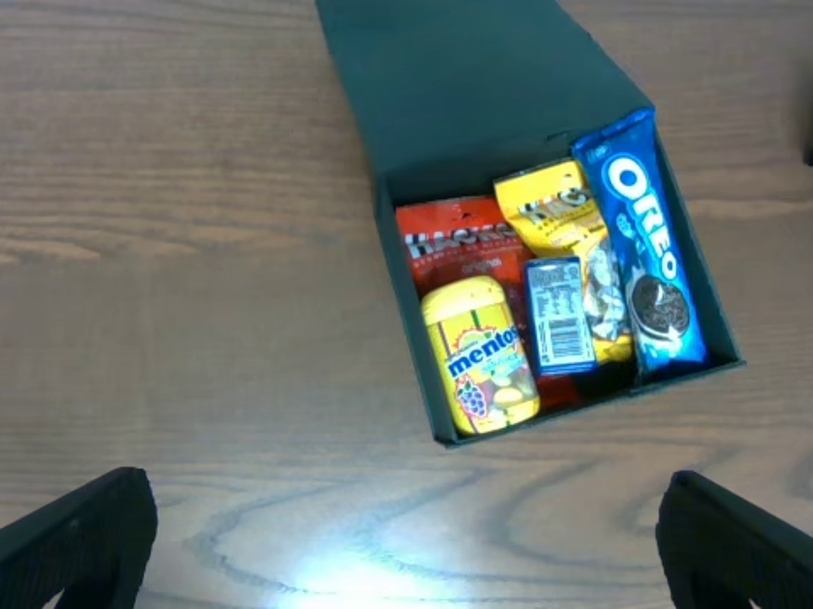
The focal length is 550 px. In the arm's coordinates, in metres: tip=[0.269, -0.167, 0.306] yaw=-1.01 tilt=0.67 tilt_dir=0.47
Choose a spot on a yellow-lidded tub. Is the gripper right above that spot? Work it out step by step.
Yellow-lidded tub: at (483, 362)
Spot straight below the gripper: (365, 439)
Gap right in the image ≈ 0.067 m
Gap up in the image ≈ 0.049 m
Image right, in the arm's axes = (cos(yaw), sin(yaw)) = (cos(-1.01), sin(-1.01)) = (0.532, -0.847)
Image up, in the arm's axes = (-sin(yaw), cos(yaw)) = (0.847, 0.532)
Move = gap right × image right + gap up × image up = 0.067 × (0.532, -0.847) + 0.049 × (0.847, 0.532) = (0.077, -0.031) m
Goal = tip + move = (0.269, -0.167) + (0.077, -0.031) = (0.346, -0.198) m
Distance to move = √(0.077² + (-0.031)²) = 0.083 m
Lined up (within 0.02 m)? 0.083 ≥ 0.02, so no
